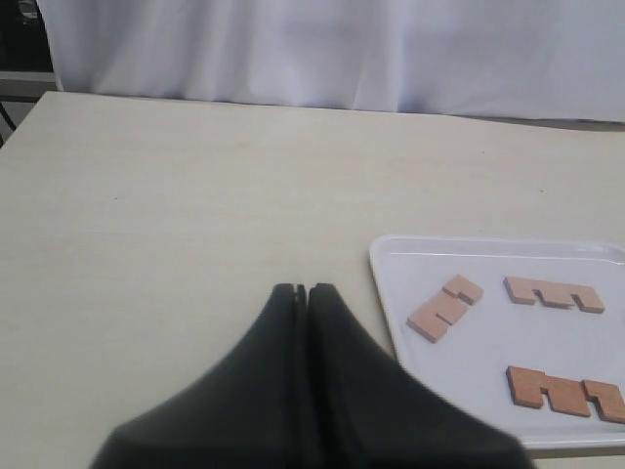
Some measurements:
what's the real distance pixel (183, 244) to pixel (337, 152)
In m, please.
0.240

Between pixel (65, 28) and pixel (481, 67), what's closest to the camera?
pixel (65, 28)

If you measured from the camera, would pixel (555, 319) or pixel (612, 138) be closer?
pixel (555, 319)

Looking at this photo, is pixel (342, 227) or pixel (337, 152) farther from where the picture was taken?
pixel (337, 152)

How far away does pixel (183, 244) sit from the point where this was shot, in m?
0.412

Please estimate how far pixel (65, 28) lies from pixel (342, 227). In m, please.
0.422

